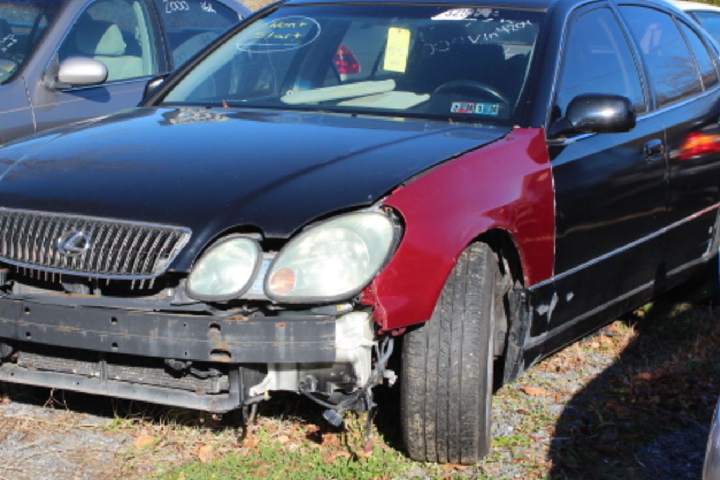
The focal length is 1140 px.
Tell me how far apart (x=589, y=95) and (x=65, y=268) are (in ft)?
6.57

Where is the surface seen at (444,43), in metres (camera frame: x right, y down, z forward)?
(0.34, -0.79, 4.59)

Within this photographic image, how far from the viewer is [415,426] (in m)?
3.75

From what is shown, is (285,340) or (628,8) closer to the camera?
(285,340)

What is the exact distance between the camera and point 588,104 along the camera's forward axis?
421 centimetres

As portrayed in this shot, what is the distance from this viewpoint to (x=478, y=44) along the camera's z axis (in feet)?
15.0

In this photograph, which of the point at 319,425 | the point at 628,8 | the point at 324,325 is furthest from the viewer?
the point at 628,8

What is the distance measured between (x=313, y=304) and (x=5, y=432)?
4.90 ft

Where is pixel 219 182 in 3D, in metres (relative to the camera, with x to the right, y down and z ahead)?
(-0.44, -0.18, 3.59)

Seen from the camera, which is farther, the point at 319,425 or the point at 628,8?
the point at 628,8

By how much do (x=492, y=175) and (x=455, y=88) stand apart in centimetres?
71

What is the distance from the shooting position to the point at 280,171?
3.63 m

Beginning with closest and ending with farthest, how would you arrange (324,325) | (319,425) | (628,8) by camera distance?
1. (324,325)
2. (319,425)
3. (628,8)

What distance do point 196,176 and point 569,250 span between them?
1.47m

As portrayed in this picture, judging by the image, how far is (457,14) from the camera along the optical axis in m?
4.69

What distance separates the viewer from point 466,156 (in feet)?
12.4

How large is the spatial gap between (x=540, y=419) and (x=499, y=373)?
0.79 feet

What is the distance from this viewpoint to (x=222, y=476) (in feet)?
12.3

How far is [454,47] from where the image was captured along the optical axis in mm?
4568

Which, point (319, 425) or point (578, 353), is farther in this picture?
point (578, 353)

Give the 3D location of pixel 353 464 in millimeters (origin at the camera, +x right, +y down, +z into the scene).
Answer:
(-22, 767, 3896)

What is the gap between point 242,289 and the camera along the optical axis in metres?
3.34

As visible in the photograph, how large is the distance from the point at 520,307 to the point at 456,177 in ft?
2.10
